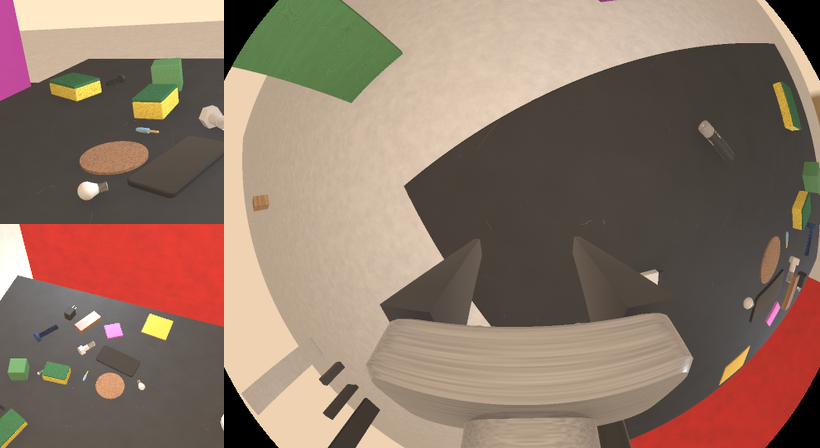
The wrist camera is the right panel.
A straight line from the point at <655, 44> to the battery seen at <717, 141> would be 105.5 cm long.
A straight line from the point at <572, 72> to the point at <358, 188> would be 119.2 cm long.
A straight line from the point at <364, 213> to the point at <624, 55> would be 152.7 cm long.
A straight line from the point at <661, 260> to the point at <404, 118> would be 106.4 cm long.
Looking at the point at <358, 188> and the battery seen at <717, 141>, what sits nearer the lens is the battery seen at <717, 141>.
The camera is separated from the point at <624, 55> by 65.3 cm.
